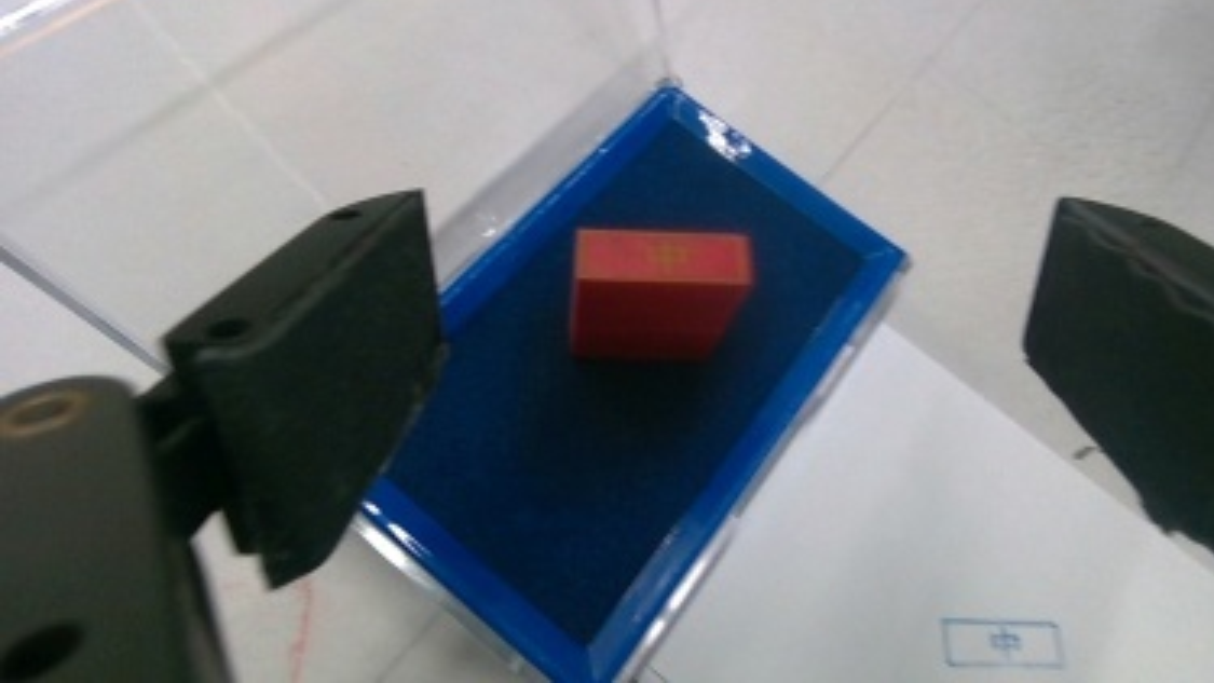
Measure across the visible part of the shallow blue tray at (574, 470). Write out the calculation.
True span: about 13.1 cm
Edge pixels: (455, 594), (761, 153)
Span in the image = sqrt((761 - 455)^2 + (594 - 153)^2) = 537 px
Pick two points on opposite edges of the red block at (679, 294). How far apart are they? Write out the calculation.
True span: about 3.2 cm
Edge pixels: (574, 294), (746, 294)
Span in the image = 746 - 574 = 172 px
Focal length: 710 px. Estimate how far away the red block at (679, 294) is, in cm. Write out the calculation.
Depth = focal length * true span / span in the image = 710 * 3.2 / 172 = 13.2 cm
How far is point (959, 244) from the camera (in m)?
0.21
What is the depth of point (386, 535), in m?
0.14
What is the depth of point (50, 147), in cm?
17.4
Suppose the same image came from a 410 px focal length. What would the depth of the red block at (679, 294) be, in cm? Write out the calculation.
Depth = focal length * true span / span in the image = 410 * 3.2 / 172 = 7.6 cm
